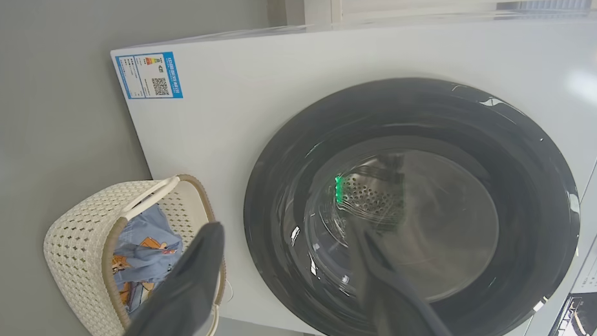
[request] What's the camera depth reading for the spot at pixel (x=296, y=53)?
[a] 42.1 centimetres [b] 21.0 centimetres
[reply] [a]
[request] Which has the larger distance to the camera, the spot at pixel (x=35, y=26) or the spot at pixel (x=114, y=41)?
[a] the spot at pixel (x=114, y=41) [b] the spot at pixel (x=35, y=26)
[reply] [a]
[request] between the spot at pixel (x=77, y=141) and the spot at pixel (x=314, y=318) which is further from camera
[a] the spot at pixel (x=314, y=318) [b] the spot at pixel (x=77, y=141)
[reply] [a]
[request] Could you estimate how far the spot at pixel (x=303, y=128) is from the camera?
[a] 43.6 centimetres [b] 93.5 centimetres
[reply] [a]
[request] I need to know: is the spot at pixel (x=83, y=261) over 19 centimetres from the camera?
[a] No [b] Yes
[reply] [b]
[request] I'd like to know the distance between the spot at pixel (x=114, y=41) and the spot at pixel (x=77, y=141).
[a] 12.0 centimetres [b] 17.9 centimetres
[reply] [b]
